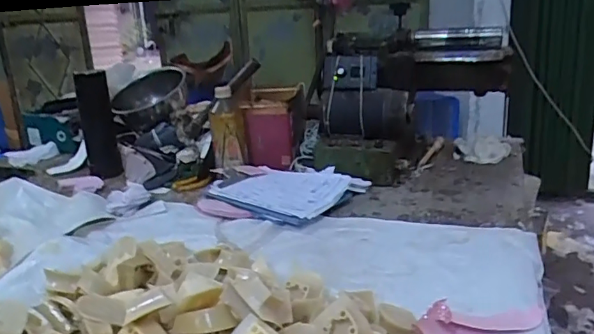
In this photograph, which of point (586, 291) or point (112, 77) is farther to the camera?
point (586, 291)

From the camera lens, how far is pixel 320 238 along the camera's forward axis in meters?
0.718

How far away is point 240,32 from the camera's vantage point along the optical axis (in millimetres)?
2493

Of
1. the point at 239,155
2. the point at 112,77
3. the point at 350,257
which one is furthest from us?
the point at 112,77

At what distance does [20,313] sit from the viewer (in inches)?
17.76

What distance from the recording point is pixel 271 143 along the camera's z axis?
0.969 metres

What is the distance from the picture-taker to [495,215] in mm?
768

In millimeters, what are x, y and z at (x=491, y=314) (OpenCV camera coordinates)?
(201, 153, 525)

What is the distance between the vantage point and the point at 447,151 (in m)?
1.055

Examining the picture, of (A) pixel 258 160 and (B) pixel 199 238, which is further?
(A) pixel 258 160

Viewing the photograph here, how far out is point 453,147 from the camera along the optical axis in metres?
1.062

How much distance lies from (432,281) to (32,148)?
1.055m

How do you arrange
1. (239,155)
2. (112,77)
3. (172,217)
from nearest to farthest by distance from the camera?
1. (172,217)
2. (239,155)
3. (112,77)

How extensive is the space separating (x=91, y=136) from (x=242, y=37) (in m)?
1.586

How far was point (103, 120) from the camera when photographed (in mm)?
1019

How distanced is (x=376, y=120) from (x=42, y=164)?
76.4 centimetres

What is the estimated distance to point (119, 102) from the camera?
119.9 centimetres

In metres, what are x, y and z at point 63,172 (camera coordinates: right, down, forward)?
(-0.494, 0.011, 1.075)

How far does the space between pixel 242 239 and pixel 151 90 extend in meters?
0.573

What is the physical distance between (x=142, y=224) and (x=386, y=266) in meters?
0.394

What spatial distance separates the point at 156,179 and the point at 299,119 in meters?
0.308

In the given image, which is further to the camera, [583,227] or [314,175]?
[583,227]

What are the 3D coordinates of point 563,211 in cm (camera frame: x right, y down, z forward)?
(123.1, 20.5, 235.3)
